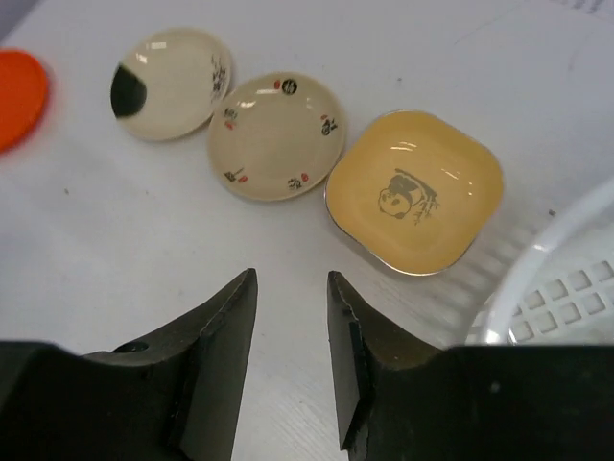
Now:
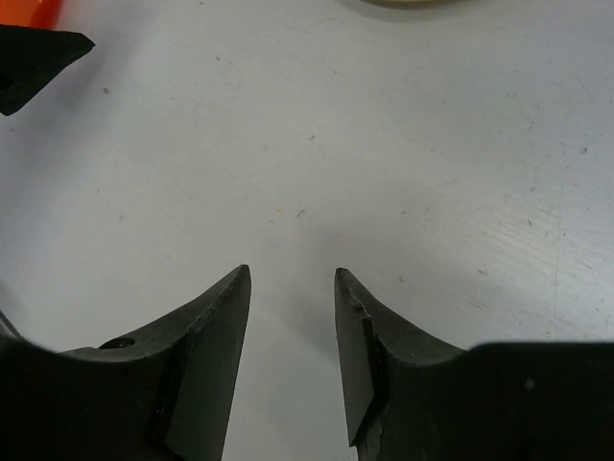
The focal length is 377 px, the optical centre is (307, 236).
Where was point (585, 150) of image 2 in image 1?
[311, 282]
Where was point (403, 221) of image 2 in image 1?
hidden
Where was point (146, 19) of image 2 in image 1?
[100, 150]
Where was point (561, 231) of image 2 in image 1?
[297, 318]
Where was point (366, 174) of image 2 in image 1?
[217, 276]
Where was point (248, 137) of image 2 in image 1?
[156, 242]
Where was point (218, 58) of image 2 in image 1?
[144, 190]
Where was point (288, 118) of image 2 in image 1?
[180, 236]
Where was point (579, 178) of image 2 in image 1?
[307, 294]
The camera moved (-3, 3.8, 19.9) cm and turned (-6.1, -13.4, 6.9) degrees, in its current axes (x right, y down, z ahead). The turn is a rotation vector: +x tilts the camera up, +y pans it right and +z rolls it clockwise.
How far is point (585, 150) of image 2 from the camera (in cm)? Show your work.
Same point in image 1: (311, 282)
Lens distortion: small
Corrected for the turn = (311, 282) rotated by (6.1, 13.4, -6.9) degrees = (404, 236)
Shift in x = 404 − 585 = -181 px
Pixels from centre = 404 − 307 = 97 px
Depth = (focal length × move right − pixels from centre × move ahead) ÷ shift = (377 × (-3) − 97 × 19.9) ÷ (-181) = (-1131 − 1930.3) ÷ (-181) = -3061.3 ÷ (-181) = 16.9 cm
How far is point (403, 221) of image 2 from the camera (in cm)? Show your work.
Same point in image 1: hidden, so can't triangulate
Depth ≈ 19.4 cm
